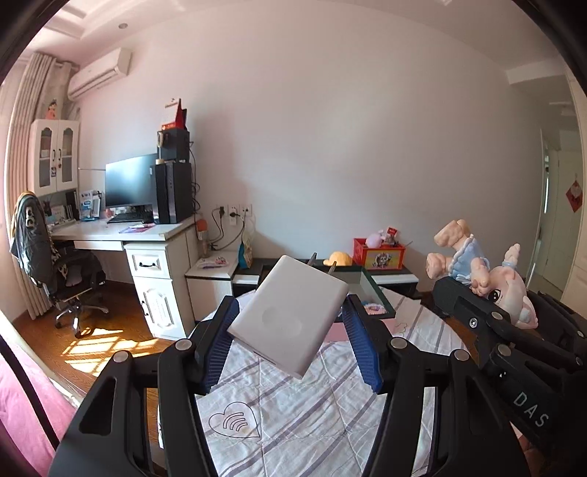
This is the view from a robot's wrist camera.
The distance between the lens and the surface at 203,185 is 1495 millimeters.
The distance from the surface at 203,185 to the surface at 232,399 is 1480 millimeters.
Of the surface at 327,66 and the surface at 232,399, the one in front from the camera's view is the surface at 232,399.
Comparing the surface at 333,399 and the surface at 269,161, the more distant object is the surface at 269,161.
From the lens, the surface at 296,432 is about 214 millimeters away.
